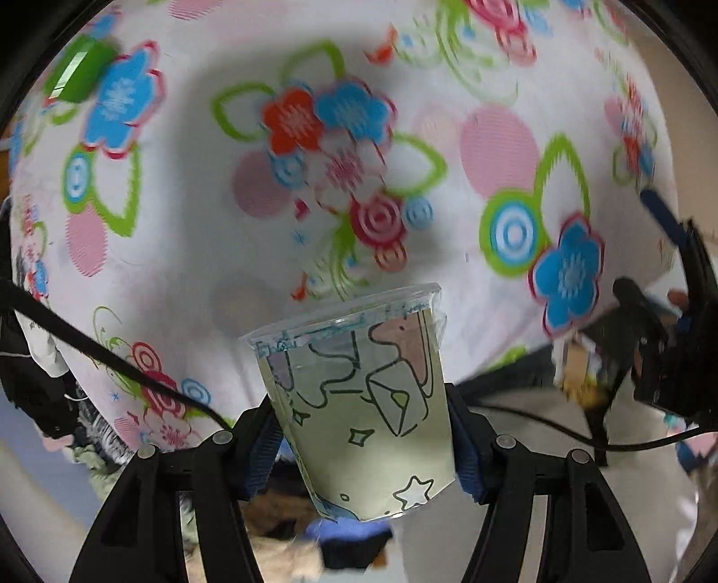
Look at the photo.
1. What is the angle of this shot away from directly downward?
20 deg
